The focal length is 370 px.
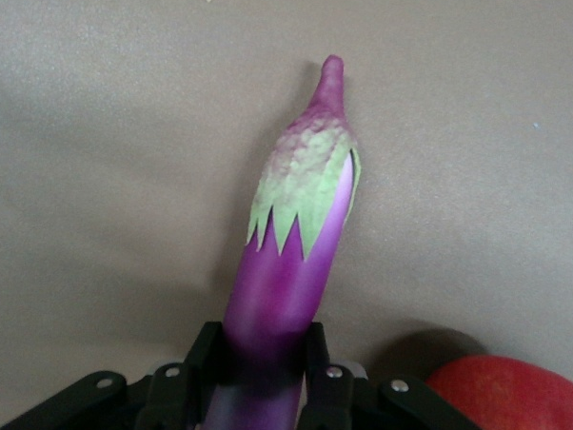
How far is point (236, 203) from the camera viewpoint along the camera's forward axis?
160 mm

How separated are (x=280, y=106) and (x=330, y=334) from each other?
0.348ft

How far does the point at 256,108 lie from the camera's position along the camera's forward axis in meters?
0.155

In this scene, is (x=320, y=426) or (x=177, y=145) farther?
(x=177, y=145)

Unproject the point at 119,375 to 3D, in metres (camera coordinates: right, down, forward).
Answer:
(-0.052, 0.050, 0.113)

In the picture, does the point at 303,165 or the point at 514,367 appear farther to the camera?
the point at 514,367

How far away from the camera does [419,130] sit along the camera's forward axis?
162mm

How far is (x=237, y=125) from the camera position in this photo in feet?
0.508

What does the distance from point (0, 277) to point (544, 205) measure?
9.68 inches

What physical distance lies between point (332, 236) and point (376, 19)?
0.311 ft

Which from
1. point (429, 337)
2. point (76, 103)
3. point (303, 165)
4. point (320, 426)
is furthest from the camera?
point (429, 337)

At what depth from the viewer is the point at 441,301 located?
17.6 centimetres

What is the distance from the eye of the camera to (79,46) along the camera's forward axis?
0.475ft

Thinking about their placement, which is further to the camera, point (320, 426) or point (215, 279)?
point (215, 279)

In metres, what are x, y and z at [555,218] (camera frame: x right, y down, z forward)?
(0.128, 0.002, 0.174)

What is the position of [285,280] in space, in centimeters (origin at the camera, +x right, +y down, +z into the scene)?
(-0.1, 2.2, 12.7)

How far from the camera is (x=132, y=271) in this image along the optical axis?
16.0 cm

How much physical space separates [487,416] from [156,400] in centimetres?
12.2

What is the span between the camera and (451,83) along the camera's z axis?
0.526 feet

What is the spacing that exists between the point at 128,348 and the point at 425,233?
145 millimetres

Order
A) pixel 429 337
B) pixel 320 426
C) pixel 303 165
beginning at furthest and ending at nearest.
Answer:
pixel 429 337, pixel 303 165, pixel 320 426

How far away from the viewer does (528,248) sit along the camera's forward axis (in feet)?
0.575

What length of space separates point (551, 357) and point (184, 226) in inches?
7.60
